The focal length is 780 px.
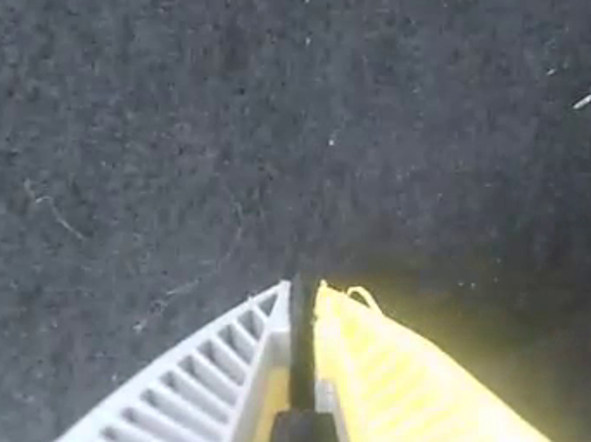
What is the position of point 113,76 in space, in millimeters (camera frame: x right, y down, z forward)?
(-35, -28, 155)

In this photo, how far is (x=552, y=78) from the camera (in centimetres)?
14.2

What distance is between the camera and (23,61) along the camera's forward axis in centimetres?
15.8

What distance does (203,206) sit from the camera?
5.90 inches

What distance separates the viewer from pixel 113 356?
5.89 inches

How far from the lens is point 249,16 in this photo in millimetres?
152

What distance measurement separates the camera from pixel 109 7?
157mm

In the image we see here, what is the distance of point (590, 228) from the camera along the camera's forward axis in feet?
0.455

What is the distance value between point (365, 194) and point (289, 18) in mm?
38

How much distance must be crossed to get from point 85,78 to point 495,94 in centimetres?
7.9

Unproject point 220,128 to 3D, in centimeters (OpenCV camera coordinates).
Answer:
(-1.4, -1.8, 15.1)

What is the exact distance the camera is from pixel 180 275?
149 mm

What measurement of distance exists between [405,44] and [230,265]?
2.10 inches

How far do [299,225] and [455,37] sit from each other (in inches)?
1.84

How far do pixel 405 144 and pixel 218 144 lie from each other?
1.40 inches

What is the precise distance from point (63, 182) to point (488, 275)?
82mm

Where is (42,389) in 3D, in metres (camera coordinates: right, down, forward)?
(-0.045, 0.030, 0.151)

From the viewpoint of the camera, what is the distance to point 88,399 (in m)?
0.149
